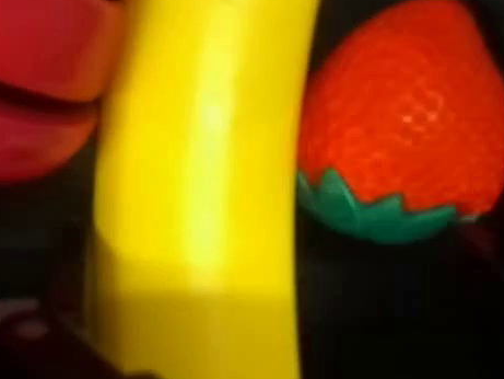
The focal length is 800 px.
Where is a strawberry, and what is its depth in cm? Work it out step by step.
Location: (411, 113)
Edges: (356, 30), (439, 231)
Apparent span = sqrt((439 - 356)^2 + (231 - 30)^2) = 217 px
True span ≈ 4.5 cm
Depth = focal length * true span / apparent span = 800 * 4.5 / 217 = 16.6 cm
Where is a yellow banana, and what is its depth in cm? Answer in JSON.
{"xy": [206, 107], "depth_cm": 13.5}
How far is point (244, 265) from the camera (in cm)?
13.7
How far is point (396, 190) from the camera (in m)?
0.162
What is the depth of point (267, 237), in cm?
13.9
